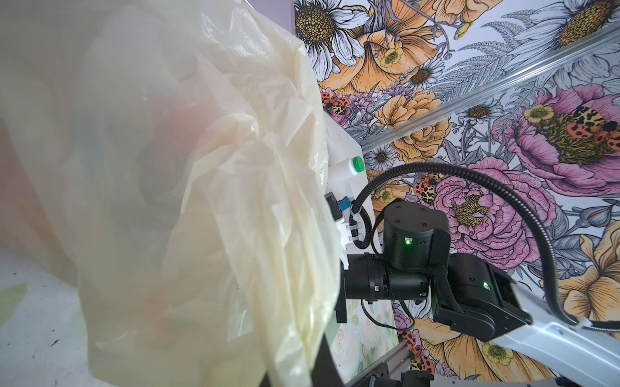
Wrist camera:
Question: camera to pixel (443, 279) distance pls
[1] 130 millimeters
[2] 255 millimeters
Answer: 2

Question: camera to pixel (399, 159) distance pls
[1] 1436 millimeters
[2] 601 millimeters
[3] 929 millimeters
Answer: 3

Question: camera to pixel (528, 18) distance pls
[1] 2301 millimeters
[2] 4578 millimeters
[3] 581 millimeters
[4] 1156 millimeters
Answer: 3

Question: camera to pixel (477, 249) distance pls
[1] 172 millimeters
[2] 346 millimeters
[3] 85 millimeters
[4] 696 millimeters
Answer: 4

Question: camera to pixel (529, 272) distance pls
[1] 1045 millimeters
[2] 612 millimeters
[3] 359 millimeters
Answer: 2

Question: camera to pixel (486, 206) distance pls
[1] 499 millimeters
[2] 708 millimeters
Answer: 2

